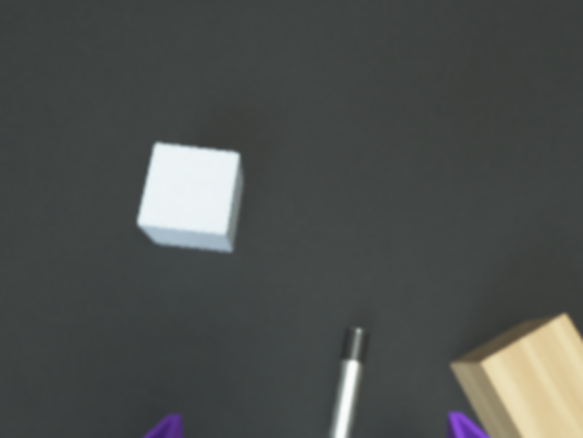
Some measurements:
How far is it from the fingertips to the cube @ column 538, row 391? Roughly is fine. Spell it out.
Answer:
ten centimetres
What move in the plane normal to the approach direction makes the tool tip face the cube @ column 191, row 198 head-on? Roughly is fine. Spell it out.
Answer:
left by five centimetres and up by three centimetres
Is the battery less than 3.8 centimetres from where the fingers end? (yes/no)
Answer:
no
